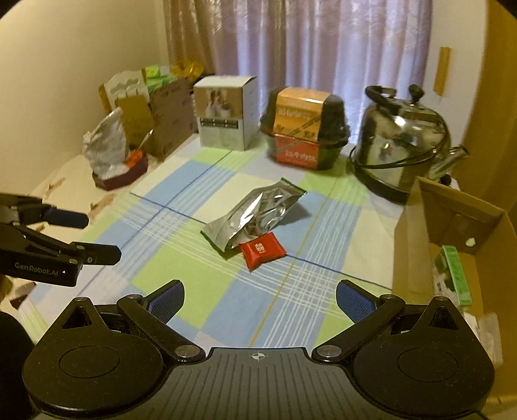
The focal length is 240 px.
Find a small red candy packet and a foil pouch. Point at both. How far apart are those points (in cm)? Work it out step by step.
Small red candy packet: at (264, 248), depth ≈ 38.4 cm
Foil pouch: at (259, 212), depth ≈ 39.7 cm
Difference in the image plane ≈ 5.9 cm
Depth difference = 39.7 − 38.4 = 1.3 cm
Distance = √(difference in the image plane² + depth difference²) = √(5.9² + 1.3²) = 6.0 cm
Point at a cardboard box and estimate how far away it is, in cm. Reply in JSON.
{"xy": [226, 101], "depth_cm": 53.0}
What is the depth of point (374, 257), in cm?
37.7
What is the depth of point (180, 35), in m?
1.39
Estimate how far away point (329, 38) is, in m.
1.07
